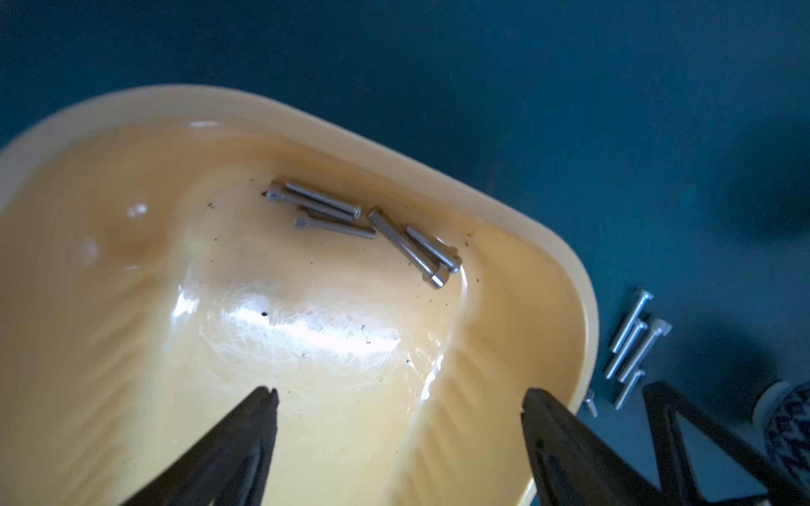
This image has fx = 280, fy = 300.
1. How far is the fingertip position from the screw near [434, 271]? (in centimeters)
6.1
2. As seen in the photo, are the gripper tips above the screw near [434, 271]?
no
